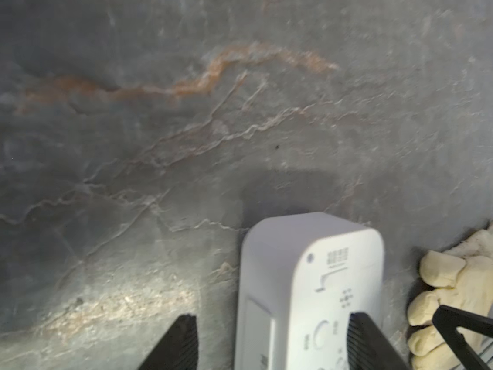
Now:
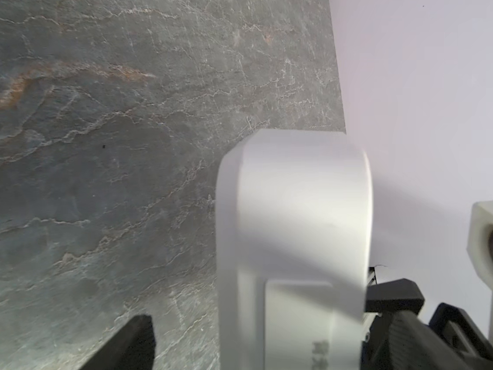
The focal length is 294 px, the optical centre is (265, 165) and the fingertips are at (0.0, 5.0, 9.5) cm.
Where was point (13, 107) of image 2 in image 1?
[208, 92]
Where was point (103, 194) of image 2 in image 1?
[267, 201]
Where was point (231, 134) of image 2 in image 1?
[396, 146]
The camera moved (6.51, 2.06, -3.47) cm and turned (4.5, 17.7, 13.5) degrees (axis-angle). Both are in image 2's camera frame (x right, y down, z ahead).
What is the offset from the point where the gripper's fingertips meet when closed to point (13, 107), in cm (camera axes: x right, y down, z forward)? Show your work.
Same point in image 1: (208, 92)
Lens distortion: small
With the camera's turn undone = (208, 92) rotated by (-4.5, -17.7, -13.5) degrees = (91, 137)
Parallax in x = 91 - 13 = 78 px
Pixels from centre = 91 - 265 = -174 px
Depth = (focal length * move right - pixels from centre * move ahead) / parallax = (294 * 6.51 - (-174) * (-3.47)) / 78 = (1913.94 - 603.78) / 78 = 1310.16 / 78 = 16.8 cm
Right of the camera ~ -14.4 cm
Down from the camera ~ -3.1 cm
Offset = (right, down, depth) - fingertips = (-14.4, -3.1, 16.8) - (0.0, 5.0, 9.5) = (-14.4, -8.1, 7.3) cm
Between the fingers? no
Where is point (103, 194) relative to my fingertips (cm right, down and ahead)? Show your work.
Same point in image 1: (267, 201)
Lens distortion: small
With the camera's turn undone = (267, 201) rotated by (-4.5, -17.7, -13.5) degrees = (186, 236)
Parallax in x = 186 - 103 = 83 px
Pixels from centre = 186 - 265 = -79 px
Depth = (focal length * move right - pixels from centre * move ahead) / parallax = (294 * 6.51 - (-79) * (-3.47)) / 83 = (1913.94 - 274.13) / 83 = 1639.81 / 83 = 19.8 cm
Right of the camera ~ -10.9 cm
Down from the camera ~ 1.8 cm
Offset = (right, down, depth) - fingertips = (-10.9, 1.8, 19.8) - (0.0, 5.0, 9.5) = (-10.9, -3.2, 10.3) cm
Between the fingers? no
